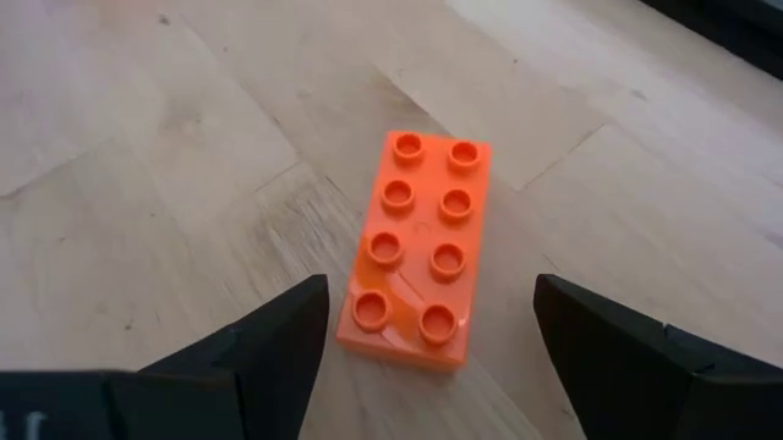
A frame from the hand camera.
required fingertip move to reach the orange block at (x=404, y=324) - left 0.8 centimetres, then down 0.0 centimetres, then back 1.7 centimetres
